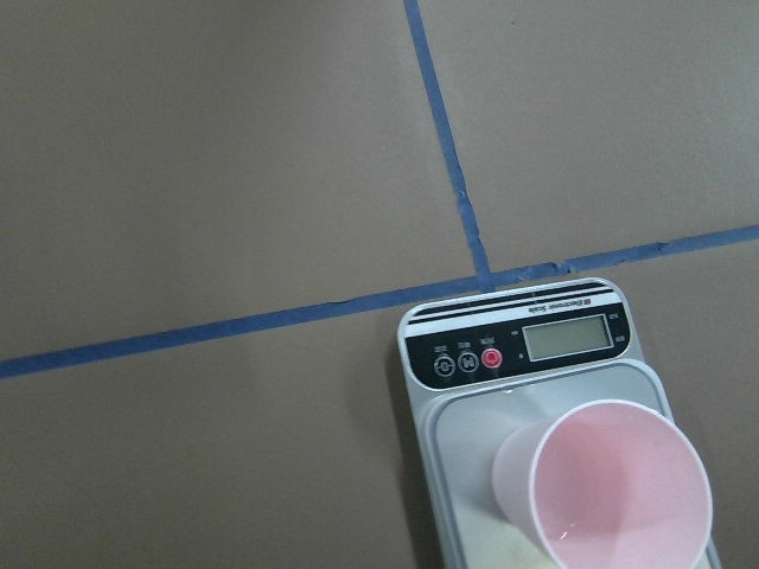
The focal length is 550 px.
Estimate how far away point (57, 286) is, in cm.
33.0
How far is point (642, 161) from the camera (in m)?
0.395
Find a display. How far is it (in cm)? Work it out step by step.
Pixel: (581, 334)
Opposite edges: (526, 344), (607, 330)
Size in pixels = √((607 − 526)² + (344 − 330)²) = 82 px
Real size ≈ 5.3 cm
Depth = focal length × real size / size in pixels = 550 × 5.3 / 82 = 35.5 cm
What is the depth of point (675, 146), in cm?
40.1
